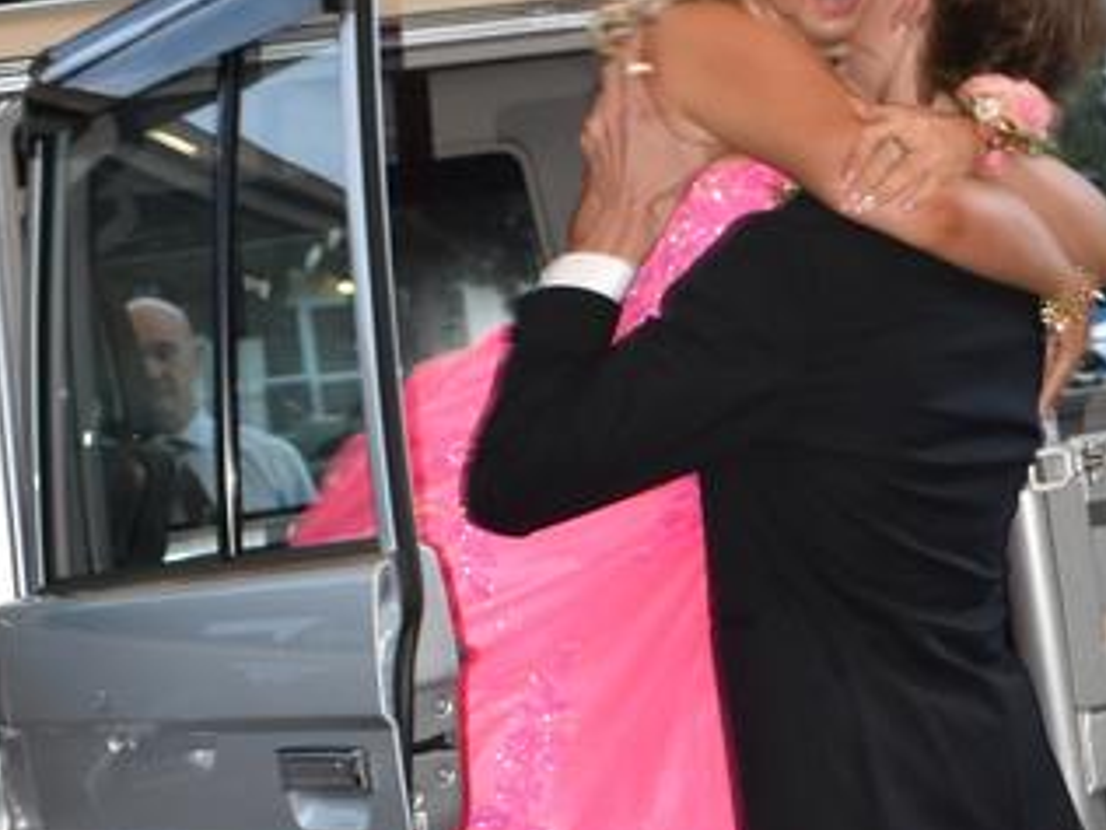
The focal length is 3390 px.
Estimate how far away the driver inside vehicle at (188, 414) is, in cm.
404.7
